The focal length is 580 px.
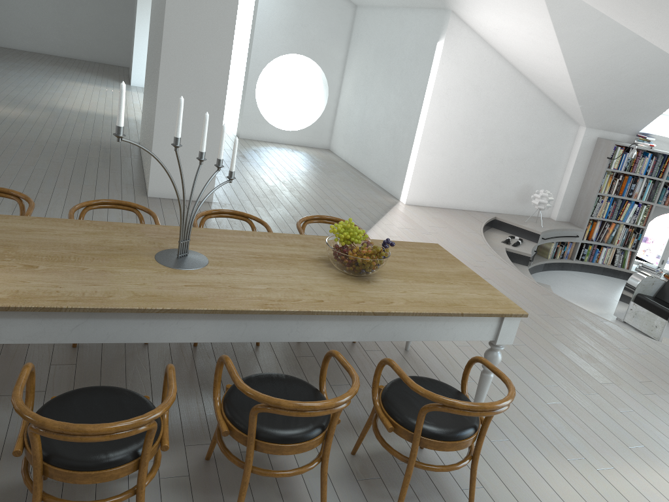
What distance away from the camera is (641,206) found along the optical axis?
884 cm

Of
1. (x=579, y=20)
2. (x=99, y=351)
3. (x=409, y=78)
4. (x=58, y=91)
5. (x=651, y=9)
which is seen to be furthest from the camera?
(x=58, y=91)

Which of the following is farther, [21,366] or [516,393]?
[516,393]

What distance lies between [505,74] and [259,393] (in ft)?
23.0

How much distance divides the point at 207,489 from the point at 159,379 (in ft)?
2.86

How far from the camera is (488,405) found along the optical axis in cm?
232

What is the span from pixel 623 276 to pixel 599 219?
1.03 metres

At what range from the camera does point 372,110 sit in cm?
942

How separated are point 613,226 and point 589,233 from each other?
368 millimetres

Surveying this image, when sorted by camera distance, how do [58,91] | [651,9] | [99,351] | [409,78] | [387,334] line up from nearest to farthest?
[387,334] < [99,351] < [651,9] < [409,78] < [58,91]

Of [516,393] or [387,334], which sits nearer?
[387,334]

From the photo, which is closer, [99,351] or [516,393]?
[99,351]

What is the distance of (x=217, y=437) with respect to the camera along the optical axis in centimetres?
245

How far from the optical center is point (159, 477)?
8.52 feet

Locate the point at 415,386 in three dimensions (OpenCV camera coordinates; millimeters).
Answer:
(334, 628, 2380)

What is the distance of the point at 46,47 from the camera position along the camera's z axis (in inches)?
661

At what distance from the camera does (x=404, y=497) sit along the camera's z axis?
8.32 ft

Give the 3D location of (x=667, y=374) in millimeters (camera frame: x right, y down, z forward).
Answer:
(2650, 1119, 4610)

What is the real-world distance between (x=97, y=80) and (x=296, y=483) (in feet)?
43.8

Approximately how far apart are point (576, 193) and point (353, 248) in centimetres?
688

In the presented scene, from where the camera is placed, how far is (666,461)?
11.4 feet

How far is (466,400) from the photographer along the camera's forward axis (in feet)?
9.07

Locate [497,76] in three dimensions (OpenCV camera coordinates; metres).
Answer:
(2.24, -2.15, 7.95)
